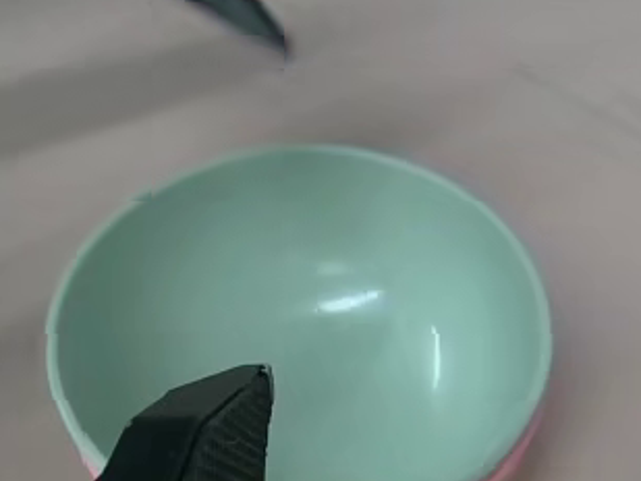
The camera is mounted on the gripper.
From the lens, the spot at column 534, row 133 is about 40.2 cm away.
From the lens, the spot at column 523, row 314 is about 23.2 cm away.
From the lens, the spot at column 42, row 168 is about 40.2 cm away.
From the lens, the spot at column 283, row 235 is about 27.9 cm away.
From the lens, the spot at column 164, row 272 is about 26.1 cm away.
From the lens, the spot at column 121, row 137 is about 41.4 cm away.
